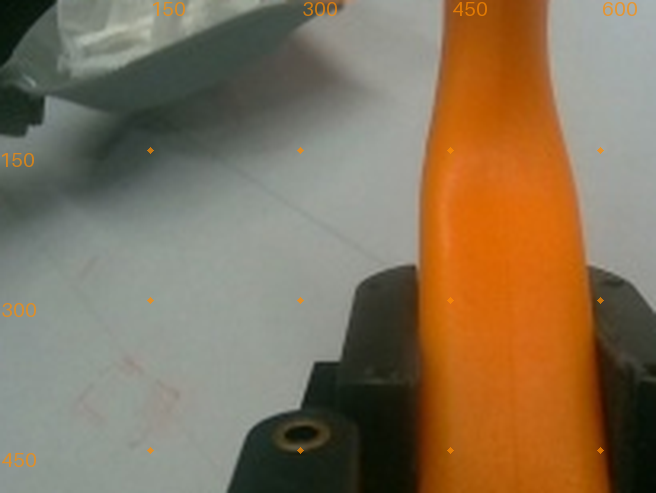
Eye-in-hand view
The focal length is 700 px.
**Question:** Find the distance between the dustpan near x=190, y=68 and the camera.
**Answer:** 33.7 cm

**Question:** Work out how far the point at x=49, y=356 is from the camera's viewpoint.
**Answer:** 30.4 cm

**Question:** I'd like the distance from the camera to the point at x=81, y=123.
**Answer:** 44.4 cm

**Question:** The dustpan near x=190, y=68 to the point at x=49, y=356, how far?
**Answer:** 14.2 cm

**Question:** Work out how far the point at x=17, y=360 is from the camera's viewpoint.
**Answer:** 31.2 cm

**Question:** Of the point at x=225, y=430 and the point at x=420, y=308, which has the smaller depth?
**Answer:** the point at x=420, y=308

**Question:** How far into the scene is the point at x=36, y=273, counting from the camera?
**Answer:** 35.3 cm

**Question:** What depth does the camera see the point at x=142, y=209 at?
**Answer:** 35.6 cm

